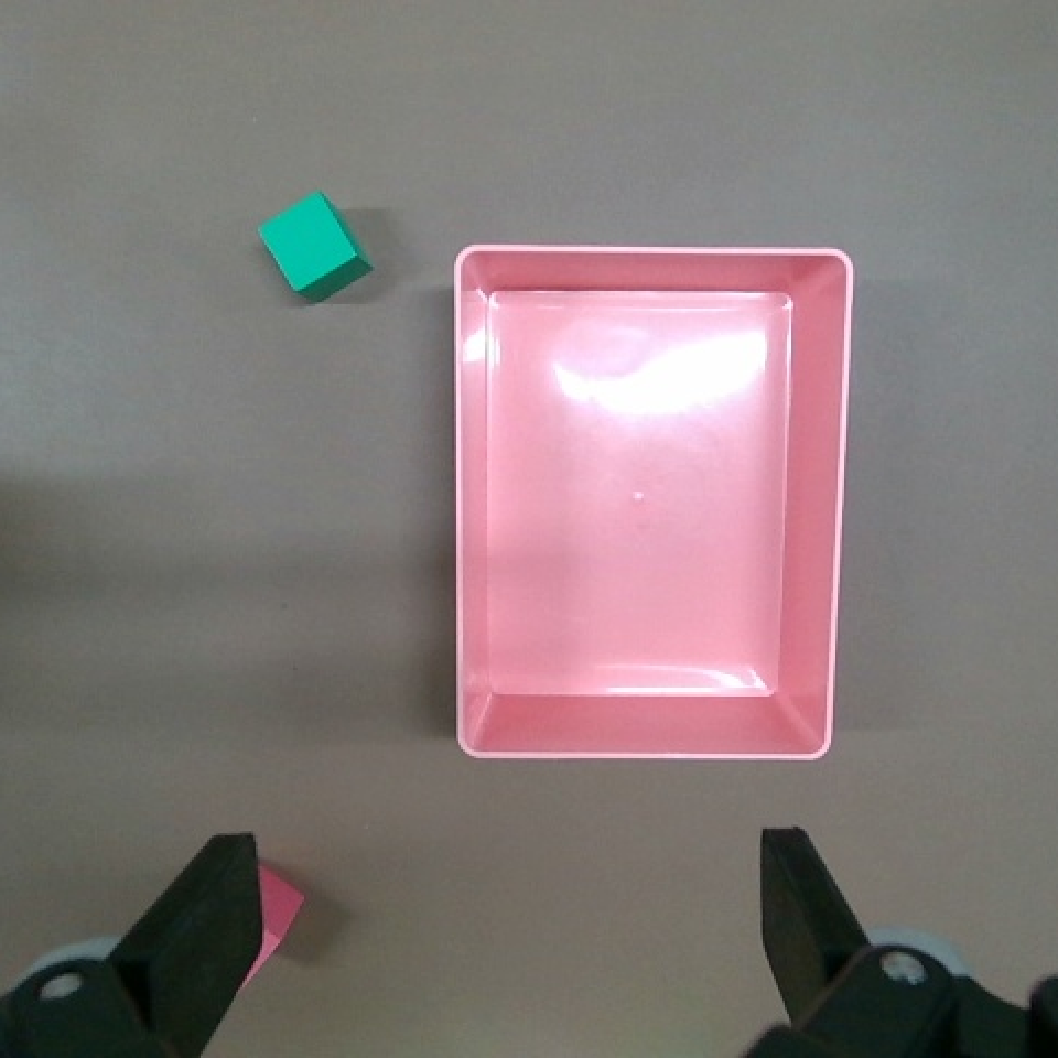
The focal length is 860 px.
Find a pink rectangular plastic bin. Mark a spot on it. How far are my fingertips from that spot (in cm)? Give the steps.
Where the fingertips would meet: at (511, 843), depth: about 16.4 cm
Pink rectangular plastic bin: at (653, 395), depth: about 62.4 cm
Forward = object depth - fingertip depth = 62.4 - 16.4 = 46.0 cm
Right of the fingertips: about 7.4 cm
Down from the fingertips: about -16.0 cm
Straight-line distance = sqrt(forward^2 + right^2 + down^2) = sqrt(46.0^2 + 7.4^2 + (-16.0)^2) = 49.3 cm
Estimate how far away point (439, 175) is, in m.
0.60
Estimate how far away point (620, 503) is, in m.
0.64
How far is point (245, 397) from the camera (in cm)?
62.7
